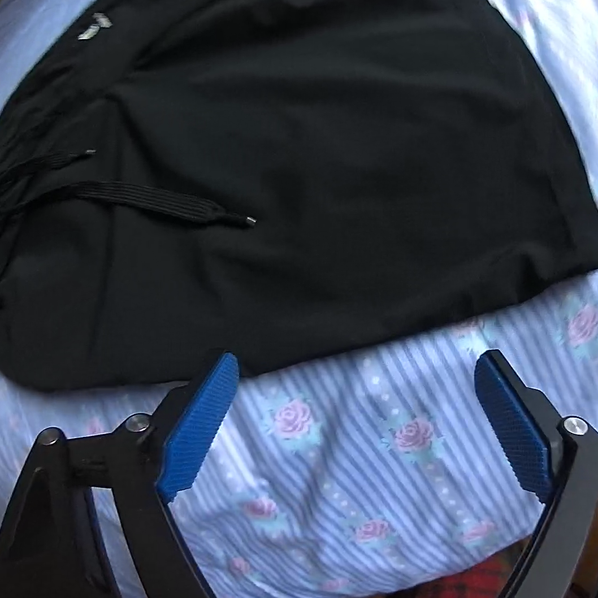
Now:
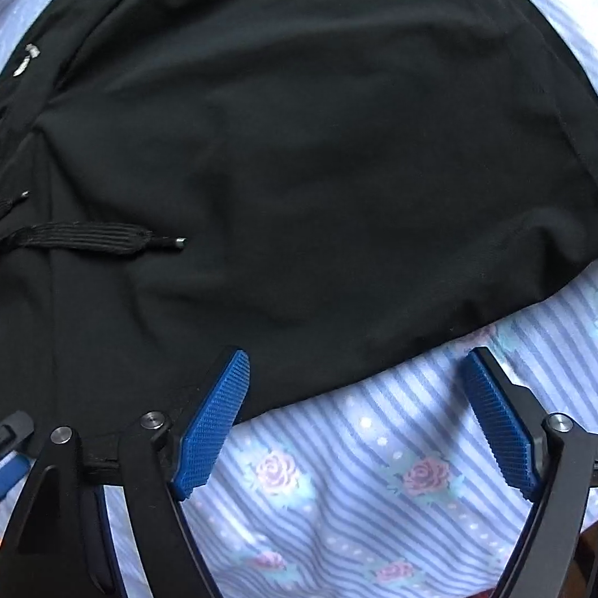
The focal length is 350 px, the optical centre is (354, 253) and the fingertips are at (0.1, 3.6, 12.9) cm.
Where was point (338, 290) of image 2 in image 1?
[369, 282]
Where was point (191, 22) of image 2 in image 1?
[276, 42]
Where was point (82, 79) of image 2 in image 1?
[165, 64]
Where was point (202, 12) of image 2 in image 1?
[286, 35]
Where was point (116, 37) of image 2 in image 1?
[204, 35]
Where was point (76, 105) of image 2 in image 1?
[157, 85]
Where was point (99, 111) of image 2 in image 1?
[181, 96]
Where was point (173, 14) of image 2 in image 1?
[261, 31]
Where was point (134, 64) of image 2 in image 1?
[219, 64]
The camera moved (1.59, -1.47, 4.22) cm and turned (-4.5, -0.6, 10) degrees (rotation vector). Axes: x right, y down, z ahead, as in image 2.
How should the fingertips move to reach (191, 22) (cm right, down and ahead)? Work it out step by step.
Match in image 1: (276, 42)
Lens distortion: too large to triangulate
Estimated depth ≈ 13.7 cm
Right of the camera ≈ -8.4 cm
Down from the camera ≈ -12.0 cm
From the fingertips = (right, down, depth) - fingertips = (-8.4, -12.0, 13.7) - (0.1, 3.6, 12.9) = (-8.5, -15.6, 0.8) cm
Would the fingertips close on that exact spot? no
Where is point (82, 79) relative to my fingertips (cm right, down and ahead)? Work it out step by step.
Match in image 1: (165, 64)
Lens distortion: too large to triangulate
Estimated depth ≈ 14.5 cm
Right of the camera ≈ -16.7 cm
Down from the camera ≈ -10.7 cm
From the fingertips = (right, down, depth) - fingertips = (-16.7, -10.7, 14.5) - (0.1, 3.6, 12.9) = (-16.8, -14.3, 1.6) cm
Would the fingertips close on that exact spot? no
